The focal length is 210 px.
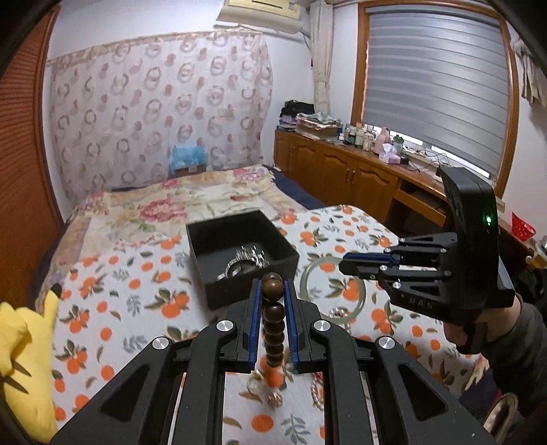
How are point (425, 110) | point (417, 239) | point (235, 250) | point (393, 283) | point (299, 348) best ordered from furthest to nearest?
point (425, 110), point (235, 250), point (417, 239), point (393, 283), point (299, 348)

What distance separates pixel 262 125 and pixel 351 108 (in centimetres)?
96.7

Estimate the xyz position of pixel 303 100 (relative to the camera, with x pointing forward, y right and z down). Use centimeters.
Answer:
(206.3, 35.0, -153.2)

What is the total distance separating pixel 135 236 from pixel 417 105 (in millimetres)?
2126

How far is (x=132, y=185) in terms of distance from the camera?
5.596ft

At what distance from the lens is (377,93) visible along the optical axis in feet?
4.79

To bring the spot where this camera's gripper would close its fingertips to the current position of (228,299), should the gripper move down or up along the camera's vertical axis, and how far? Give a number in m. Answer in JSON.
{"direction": "down", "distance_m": 0.049}

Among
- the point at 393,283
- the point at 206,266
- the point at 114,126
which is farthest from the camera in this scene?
the point at 114,126

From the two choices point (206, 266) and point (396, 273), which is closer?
point (396, 273)

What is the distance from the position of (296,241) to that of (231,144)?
6.351 ft

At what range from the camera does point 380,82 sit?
1375 mm

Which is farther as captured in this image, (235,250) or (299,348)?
(235,250)

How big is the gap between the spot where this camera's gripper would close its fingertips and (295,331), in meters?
0.05

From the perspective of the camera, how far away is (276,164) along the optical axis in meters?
2.38

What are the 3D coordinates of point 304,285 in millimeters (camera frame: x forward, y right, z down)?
(304, 46, 78)

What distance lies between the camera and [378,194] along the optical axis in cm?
131.7

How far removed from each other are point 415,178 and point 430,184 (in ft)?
0.36

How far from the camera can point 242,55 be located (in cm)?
152.4

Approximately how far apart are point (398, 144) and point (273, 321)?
68.89 inches

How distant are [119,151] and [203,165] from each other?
2.869ft

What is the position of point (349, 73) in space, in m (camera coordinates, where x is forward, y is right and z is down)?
(1.540, 0.759, -1.578)

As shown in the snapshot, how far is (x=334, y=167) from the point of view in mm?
1610

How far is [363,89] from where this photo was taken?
5.071 ft

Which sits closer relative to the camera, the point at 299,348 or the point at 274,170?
the point at 299,348

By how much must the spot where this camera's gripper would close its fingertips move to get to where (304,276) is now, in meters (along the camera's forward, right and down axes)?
(0.188, 0.048, 0.033)

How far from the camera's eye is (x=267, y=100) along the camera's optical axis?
6.325ft

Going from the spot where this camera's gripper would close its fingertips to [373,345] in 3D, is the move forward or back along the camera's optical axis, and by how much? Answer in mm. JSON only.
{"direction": "back", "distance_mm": 63}
